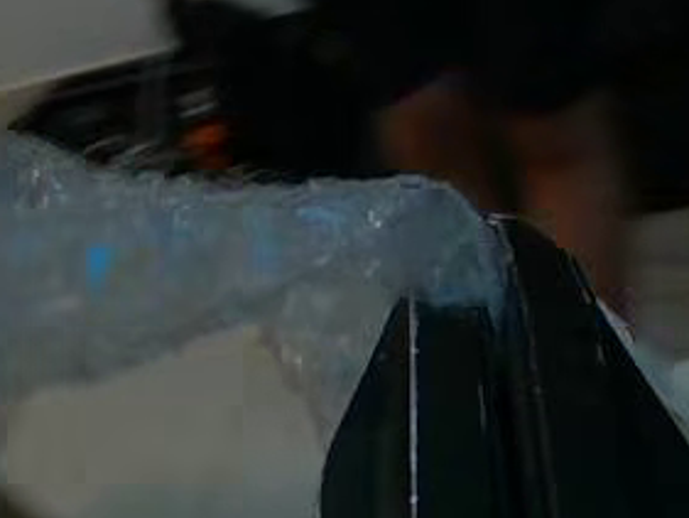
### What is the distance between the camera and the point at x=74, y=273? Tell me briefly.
Its depth is about 12.4 cm.

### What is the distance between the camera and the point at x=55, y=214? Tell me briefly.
Its depth is about 13.1 cm.

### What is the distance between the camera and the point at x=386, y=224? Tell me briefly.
Its depth is about 10.9 cm.

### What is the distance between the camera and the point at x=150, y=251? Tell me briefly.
Its depth is about 12.2 cm.

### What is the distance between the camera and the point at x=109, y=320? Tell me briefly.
Its depth is about 12.2 cm.

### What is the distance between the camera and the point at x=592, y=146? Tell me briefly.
Its depth is about 94.5 cm.

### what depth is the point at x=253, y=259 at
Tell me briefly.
That's 11.6 cm.

